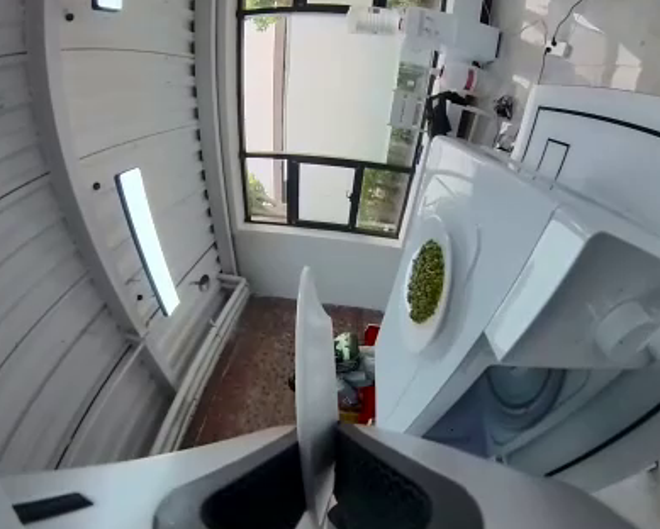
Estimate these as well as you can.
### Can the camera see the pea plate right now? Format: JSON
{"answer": true}

